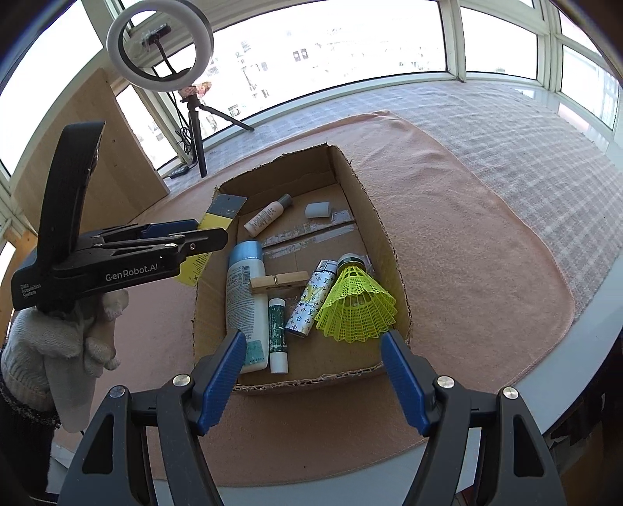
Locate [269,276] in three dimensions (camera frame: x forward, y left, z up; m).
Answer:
(0.227, 0.041, -0.006)

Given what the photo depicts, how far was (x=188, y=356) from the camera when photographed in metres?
0.24

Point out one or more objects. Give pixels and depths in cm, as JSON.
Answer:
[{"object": "box", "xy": [382, 235], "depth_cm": 18.7}, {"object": "shuttlecock", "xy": [356, 302], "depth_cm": 17.8}]

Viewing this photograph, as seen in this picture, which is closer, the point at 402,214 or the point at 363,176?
the point at 402,214

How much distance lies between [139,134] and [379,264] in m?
0.71

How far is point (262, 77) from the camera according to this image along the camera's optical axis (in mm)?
478

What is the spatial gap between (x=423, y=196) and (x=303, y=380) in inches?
10.08

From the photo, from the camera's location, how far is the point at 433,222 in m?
0.25

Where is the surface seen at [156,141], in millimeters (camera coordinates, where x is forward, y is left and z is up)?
(506, 446, 370)

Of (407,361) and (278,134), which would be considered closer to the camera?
(407,361)

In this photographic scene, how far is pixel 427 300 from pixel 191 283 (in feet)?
0.71

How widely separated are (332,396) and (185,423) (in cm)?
15.8

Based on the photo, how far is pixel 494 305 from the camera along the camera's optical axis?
183mm

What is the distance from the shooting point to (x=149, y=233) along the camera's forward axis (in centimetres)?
18.0

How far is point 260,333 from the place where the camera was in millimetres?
204

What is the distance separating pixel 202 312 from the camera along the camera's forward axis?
0.20m

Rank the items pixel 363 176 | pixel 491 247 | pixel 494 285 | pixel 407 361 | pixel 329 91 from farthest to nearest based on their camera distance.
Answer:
pixel 329 91, pixel 363 176, pixel 491 247, pixel 494 285, pixel 407 361

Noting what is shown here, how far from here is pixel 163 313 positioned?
0.957 ft
